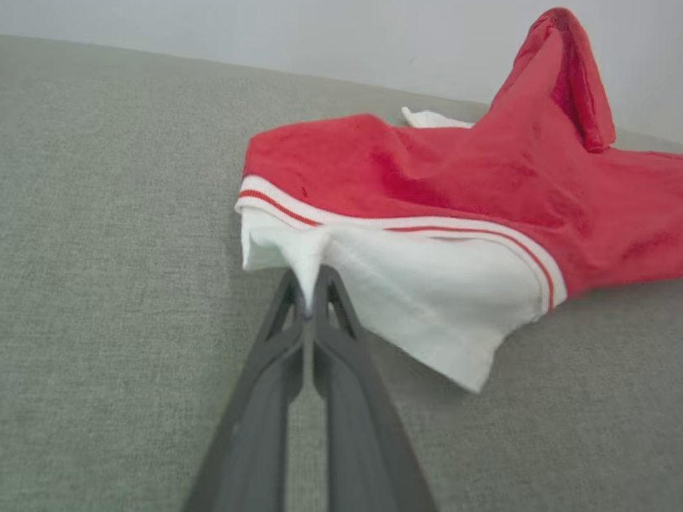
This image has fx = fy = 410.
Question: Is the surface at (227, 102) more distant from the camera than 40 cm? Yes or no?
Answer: No

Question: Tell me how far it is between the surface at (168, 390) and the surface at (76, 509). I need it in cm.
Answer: About 4.3 cm

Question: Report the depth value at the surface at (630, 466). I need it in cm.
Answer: About 17.7 cm

